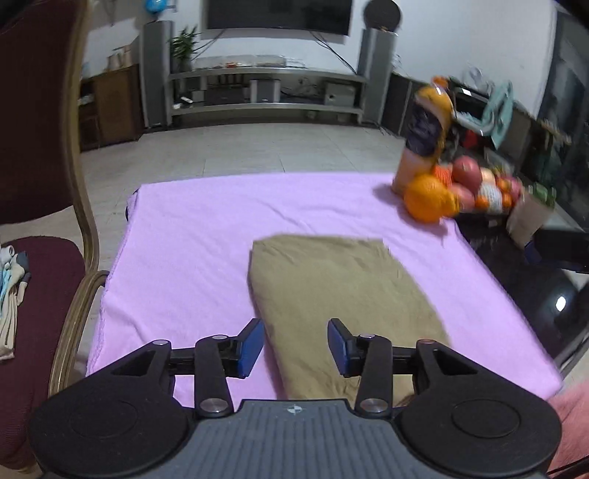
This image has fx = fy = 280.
Depth check: which is nearer the camera, the spot at pixel 320,217 or the spot at pixel 276,160? Tell me briefly. Answer: Going with the spot at pixel 320,217.
What's the camera's distance to the spot at pixel 347,450? I need it in centimetres. Tell me briefly. Answer: 4.8 centimetres, roughly.
Tell me the distance between the spot at pixel 347,450 and the spot at pixel 473,314. I need it in centimetres. Tell me briefly. Answer: Straight line: 41.1 centimetres.
